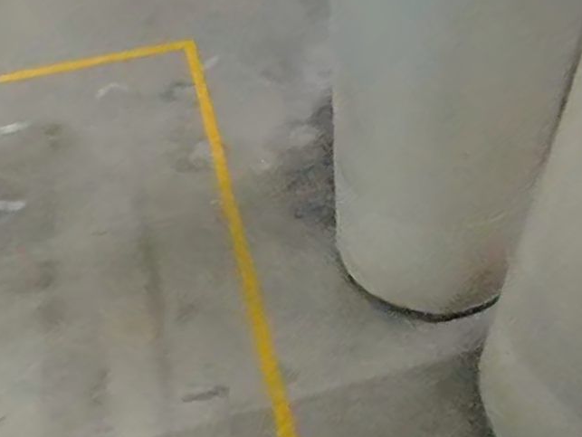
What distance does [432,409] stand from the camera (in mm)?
1441

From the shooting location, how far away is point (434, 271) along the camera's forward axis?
162.0 cm

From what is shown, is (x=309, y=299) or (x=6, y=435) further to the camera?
(x=309, y=299)

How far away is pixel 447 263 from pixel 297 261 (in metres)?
0.40

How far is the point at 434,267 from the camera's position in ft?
5.30

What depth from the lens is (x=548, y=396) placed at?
3.888 ft

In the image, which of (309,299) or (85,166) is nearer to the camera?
(309,299)

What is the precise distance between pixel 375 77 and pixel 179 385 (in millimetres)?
847

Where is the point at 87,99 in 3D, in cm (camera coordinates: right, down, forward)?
(-65.1, -38.5, 211.9)

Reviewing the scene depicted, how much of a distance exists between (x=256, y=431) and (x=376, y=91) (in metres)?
0.81

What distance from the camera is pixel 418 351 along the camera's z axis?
172.2cm

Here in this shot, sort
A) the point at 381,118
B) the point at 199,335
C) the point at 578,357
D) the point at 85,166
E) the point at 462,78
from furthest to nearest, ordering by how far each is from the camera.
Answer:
the point at 85,166 → the point at 199,335 → the point at 381,118 → the point at 462,78 → the point at 578,357

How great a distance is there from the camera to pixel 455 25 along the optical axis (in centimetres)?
110.5

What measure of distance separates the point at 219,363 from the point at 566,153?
1.06m

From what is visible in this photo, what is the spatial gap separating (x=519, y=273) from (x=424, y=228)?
482 millimetres

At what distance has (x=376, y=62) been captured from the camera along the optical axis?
1303 millimetres

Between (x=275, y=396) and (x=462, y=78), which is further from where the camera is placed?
(x=275, y=396)

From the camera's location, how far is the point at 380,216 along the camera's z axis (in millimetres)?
1600

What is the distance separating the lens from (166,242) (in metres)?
1.86

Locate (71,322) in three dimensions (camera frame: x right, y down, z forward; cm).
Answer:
(-53.4, 25.0, 166.4)

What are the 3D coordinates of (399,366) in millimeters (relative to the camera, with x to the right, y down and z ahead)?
(275, 370, 1694)

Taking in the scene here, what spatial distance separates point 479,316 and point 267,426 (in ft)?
1.93

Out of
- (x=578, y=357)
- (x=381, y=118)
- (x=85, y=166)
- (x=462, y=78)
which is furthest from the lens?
(x=85, y=166)
